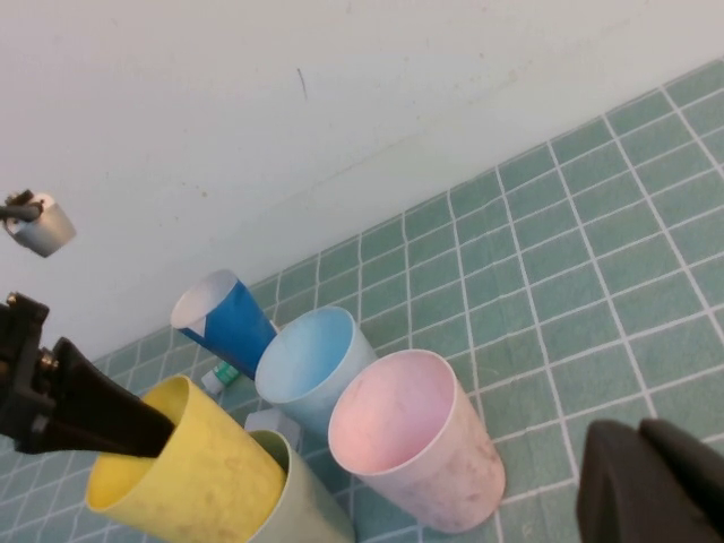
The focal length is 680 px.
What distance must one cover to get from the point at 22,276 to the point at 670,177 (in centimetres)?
56.9

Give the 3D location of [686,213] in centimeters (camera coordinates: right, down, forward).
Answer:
(20.4, -4.2, 42.3)

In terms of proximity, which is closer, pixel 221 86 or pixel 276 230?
pixel 221 86

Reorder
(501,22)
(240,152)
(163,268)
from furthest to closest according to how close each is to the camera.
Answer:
(163,268) → (240,152) → (501,22)

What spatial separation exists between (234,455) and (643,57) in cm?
41.2

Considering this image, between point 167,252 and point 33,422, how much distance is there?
35.8 centimetres

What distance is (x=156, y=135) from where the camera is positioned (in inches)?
21.99

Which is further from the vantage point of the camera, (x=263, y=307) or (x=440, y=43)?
(x=263, y=307)

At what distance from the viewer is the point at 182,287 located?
66.4cm

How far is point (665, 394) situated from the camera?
1.145ft

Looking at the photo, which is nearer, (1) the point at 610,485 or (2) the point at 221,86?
(1) the point at 610,485

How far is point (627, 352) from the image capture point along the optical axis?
37.7 centimetres

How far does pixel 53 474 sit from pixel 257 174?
0.32 metres

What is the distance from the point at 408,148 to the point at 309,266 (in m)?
0.14

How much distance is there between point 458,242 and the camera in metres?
0.52

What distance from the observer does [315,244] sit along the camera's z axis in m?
0.62

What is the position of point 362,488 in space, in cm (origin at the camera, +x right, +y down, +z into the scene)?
(0.6, 12.5, 41.4)

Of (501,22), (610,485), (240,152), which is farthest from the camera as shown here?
(240,152)

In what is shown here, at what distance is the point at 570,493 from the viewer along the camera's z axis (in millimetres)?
340

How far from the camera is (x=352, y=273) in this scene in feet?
1.87

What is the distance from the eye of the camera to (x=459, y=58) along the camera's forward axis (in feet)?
1.69

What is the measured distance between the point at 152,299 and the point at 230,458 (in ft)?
1.26

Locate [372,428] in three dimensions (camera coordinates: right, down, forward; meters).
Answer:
(0.011, 0.080, 0.370)
